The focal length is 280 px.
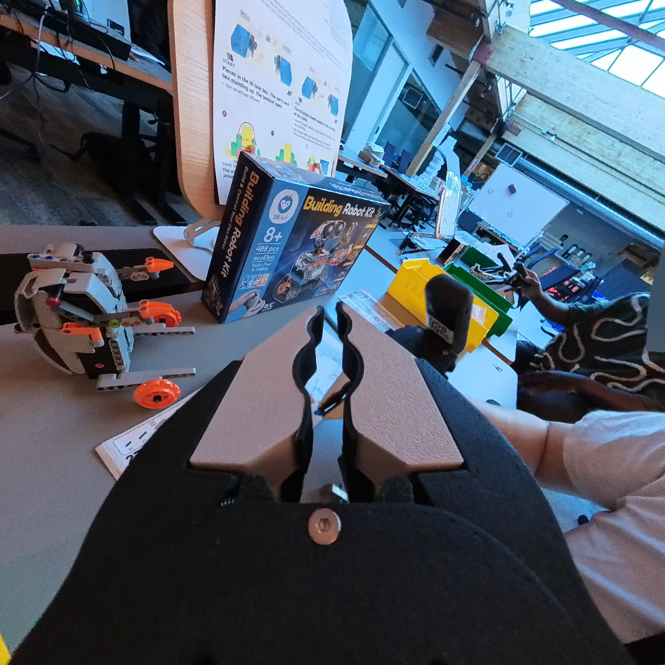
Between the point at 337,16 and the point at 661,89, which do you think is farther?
the point at 661,89

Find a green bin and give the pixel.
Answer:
[482, 291]

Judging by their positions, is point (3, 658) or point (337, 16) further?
point (337, 16)

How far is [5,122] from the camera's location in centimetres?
172.8

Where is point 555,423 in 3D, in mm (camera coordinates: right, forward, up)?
(377, 471, -153)

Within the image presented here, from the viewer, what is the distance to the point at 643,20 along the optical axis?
13.195 feet

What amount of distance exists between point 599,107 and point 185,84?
6.680m

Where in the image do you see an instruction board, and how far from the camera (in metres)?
[280, 90], 0.389 metres

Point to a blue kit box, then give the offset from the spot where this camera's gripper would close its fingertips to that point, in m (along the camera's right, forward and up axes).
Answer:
(287, 237), offset (-0.061, 0.232, 0.116)

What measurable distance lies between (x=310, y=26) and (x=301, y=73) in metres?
0.058

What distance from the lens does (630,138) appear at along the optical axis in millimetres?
4224

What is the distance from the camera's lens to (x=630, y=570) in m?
0.287

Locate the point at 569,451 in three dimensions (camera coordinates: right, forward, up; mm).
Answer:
(352, 415, -178)

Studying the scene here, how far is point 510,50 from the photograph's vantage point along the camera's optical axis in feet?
15.353

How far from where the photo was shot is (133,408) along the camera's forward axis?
0.282 metres

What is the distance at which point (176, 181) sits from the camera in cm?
206.4

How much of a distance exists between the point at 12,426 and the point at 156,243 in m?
0.348

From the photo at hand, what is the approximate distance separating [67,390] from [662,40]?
7053 millimetres

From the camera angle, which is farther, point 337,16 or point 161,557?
point 337,16

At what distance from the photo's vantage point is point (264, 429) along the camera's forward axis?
0.072 metres
